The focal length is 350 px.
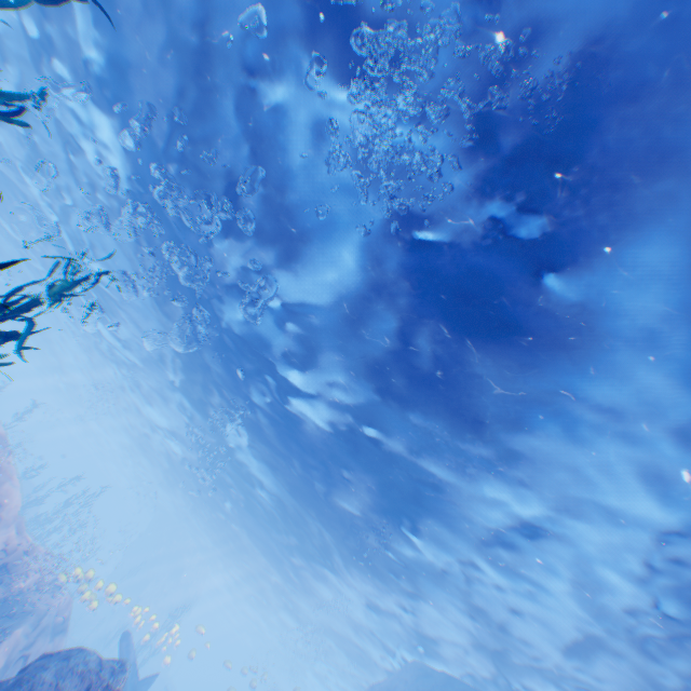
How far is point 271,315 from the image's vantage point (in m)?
11.9

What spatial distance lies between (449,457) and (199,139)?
1165cm

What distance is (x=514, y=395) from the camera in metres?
7.93

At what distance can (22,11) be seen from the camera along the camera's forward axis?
11.8m

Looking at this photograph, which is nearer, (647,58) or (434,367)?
(647,58)

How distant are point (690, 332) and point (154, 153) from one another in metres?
14.5

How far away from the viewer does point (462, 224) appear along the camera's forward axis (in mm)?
6789

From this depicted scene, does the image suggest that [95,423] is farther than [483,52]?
Yes

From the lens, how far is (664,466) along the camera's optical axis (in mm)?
6777

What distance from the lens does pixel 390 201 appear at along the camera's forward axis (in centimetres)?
743

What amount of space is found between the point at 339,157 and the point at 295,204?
185cm

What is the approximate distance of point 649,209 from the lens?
5.15 metres

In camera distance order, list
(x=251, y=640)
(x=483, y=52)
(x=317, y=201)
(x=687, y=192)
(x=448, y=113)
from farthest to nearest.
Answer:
(x=251, y=640) > (x=317, y=201) > (x=448, y=113) > (x=483, y=52) > (x=687, y=192)

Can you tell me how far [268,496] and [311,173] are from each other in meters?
18.5

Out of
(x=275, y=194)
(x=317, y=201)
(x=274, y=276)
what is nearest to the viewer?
(x=317, y=201)

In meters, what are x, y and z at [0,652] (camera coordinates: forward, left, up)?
(9.59, 9.57, -8.52)

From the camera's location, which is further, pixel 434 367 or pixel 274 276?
pixel 274 276

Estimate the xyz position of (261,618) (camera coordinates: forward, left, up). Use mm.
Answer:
(43312, 10490, -34176)

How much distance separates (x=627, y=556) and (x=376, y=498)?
25.5ft

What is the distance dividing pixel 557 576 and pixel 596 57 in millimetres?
12027

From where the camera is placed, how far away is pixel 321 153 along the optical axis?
7840 mm

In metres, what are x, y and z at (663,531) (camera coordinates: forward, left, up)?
(7.43, -6.83, -4.00)

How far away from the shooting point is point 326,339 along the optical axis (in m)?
10.8
